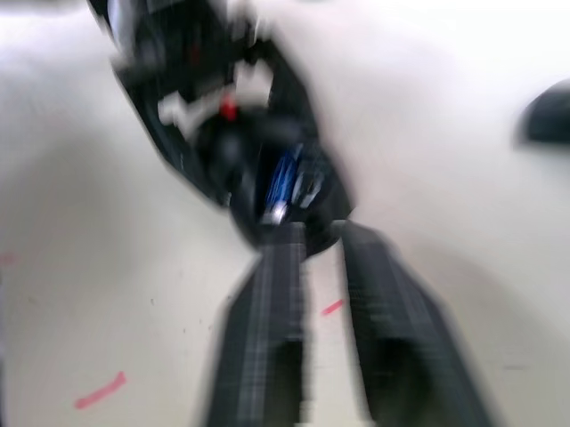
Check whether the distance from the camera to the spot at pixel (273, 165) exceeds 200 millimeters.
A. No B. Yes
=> A.
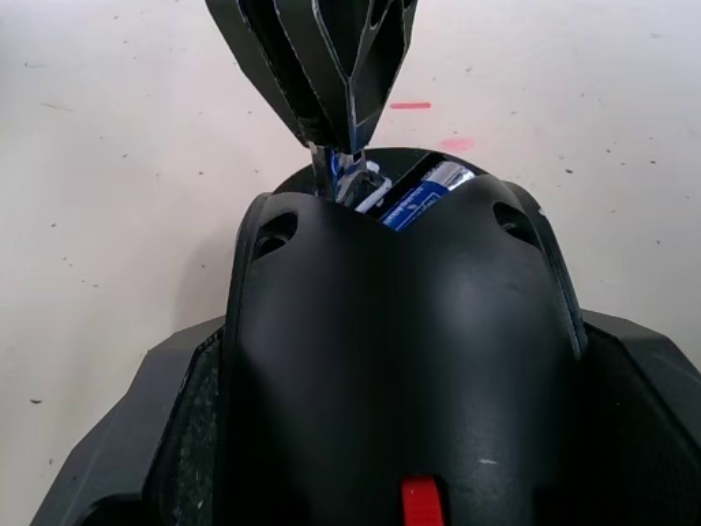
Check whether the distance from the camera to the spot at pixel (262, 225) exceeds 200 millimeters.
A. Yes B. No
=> B.
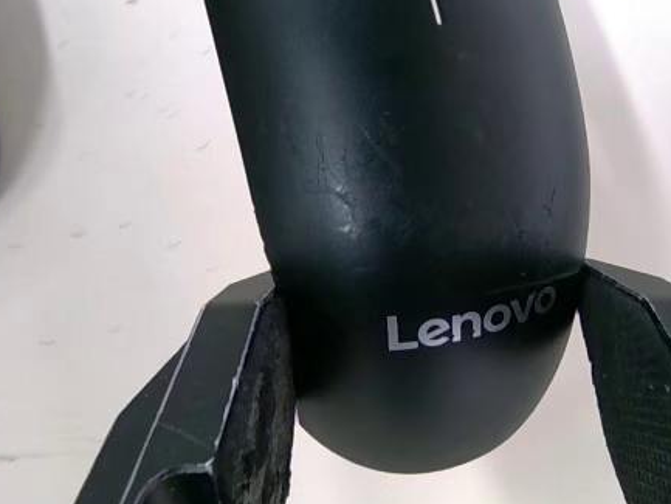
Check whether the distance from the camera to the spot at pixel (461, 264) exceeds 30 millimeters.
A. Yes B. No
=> A.
